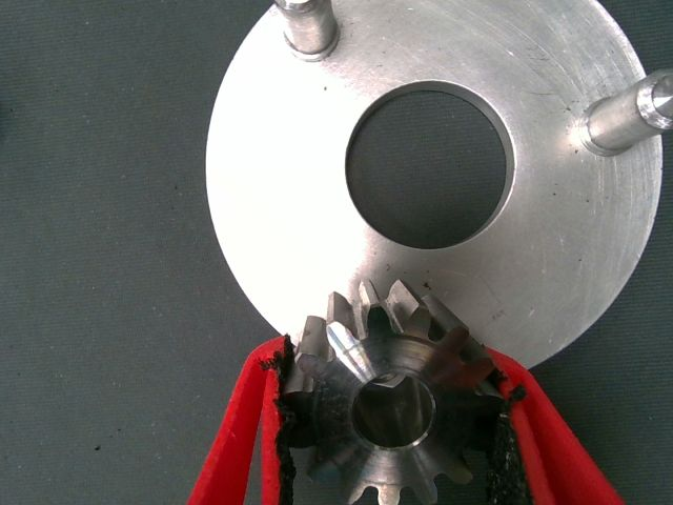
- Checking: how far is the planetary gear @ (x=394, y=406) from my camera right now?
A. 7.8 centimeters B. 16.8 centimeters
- A
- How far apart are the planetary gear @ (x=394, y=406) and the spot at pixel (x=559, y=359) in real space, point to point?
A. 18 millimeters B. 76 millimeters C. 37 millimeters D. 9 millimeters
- B
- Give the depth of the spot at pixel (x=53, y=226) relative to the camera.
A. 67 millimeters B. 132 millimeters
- B
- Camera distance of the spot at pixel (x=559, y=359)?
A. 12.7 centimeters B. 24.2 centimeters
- A
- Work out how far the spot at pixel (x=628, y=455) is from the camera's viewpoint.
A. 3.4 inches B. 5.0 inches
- B
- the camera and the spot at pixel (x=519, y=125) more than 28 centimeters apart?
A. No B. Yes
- A
